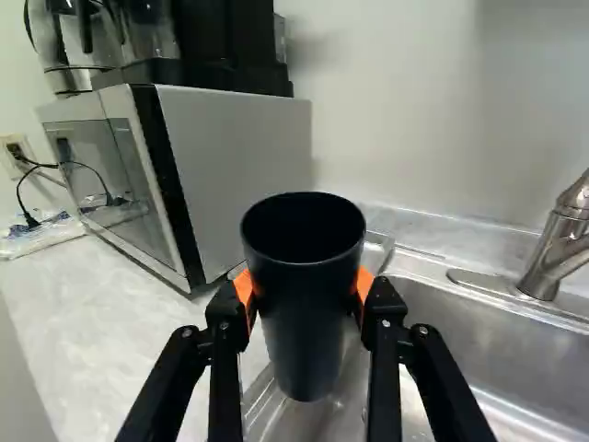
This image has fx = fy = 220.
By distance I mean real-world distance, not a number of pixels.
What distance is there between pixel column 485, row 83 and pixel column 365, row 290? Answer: ~47.8 centimeters.
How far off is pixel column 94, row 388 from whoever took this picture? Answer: ~25.6 centimeters.
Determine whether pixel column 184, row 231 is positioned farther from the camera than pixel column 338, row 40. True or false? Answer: False.
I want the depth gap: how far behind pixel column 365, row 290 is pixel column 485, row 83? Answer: ~24.0 centimeters.
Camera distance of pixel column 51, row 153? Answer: ~50.5 centimeters.
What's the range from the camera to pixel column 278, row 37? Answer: ~43.6 centimeters.
